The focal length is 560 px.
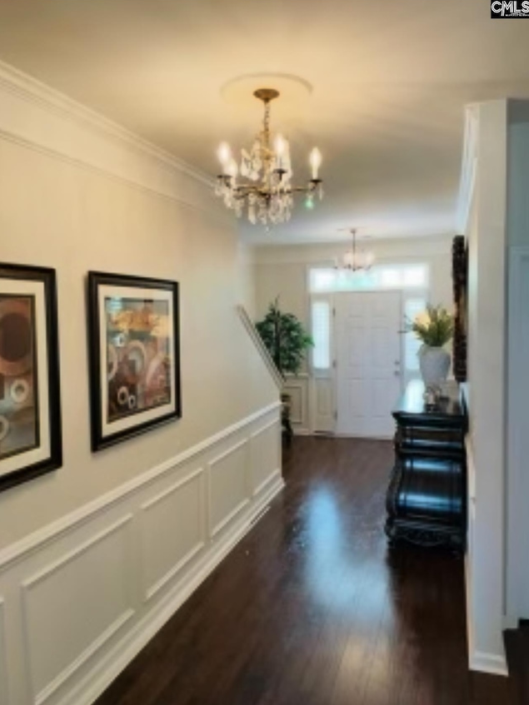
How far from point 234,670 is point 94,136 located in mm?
2624

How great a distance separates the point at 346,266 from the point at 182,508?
3897 millimetres

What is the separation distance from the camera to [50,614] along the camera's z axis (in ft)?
7.49

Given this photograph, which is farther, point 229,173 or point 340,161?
point 340,161

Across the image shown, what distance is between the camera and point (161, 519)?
125 inches

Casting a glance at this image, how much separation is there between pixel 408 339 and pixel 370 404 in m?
1.00

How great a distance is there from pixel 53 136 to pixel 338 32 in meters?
1.25

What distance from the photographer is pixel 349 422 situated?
24.6 ft

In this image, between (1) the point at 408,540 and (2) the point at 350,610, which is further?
(1) the point at 408,540

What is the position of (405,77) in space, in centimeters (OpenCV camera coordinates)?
(55, -108, 218)

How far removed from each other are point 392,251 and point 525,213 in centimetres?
441

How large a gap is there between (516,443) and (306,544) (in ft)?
5.91

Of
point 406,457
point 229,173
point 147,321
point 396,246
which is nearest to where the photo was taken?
point 229,173

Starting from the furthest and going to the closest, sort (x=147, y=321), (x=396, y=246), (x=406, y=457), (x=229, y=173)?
(x=396, y=246) → (x=406, y=457) → (x=147, y=321) → (x=229, y=173)

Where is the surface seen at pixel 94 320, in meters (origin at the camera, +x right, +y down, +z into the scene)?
(-0.78, -0.15, 2.55)

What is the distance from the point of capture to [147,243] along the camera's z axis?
3.05 metres

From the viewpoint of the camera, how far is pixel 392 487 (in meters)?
4.00

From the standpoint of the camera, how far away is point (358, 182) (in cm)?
396

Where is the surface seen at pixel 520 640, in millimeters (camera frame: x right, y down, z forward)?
(1314, 1481, 2858)

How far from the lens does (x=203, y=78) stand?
7.09 feet

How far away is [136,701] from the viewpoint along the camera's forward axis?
246 cm

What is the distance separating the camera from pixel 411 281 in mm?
7134

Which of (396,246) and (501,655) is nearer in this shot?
(501,655)
